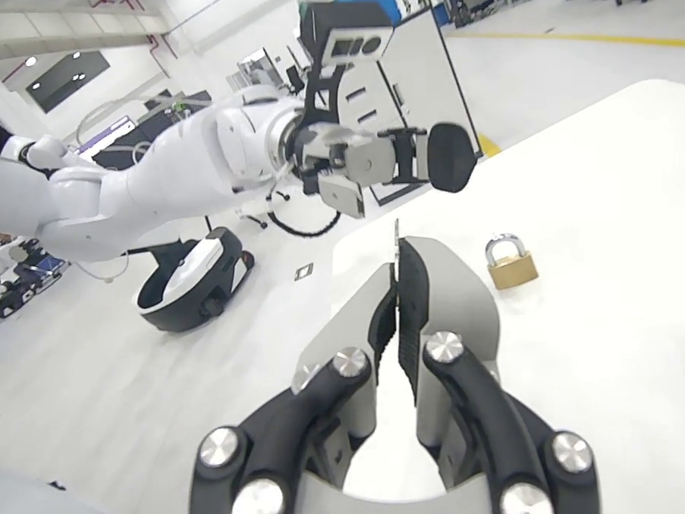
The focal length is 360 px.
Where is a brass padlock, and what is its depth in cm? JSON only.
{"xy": [513, 270], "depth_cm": 36.3}
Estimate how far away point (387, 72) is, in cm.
207.3
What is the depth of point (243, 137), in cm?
37.6
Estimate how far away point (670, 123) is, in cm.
44.2
